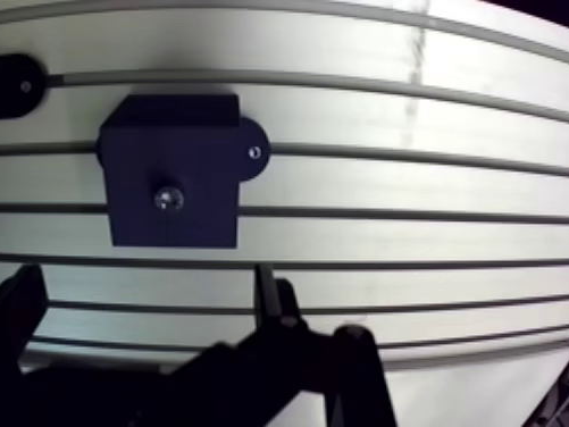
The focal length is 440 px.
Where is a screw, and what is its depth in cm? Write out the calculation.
Location: (169, 195)
Edge pixels: (153, 198), (184, 198)
Apparent size = 184 - 153 = 31 px
Actual size ≈ 1.6 cm
Distance from the camera = focal length * actual size / apparent size = 440 * 1.6 / 31 = 22.7 cm
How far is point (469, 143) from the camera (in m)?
0.291
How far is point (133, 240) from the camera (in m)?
0.252
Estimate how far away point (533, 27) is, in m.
0.240
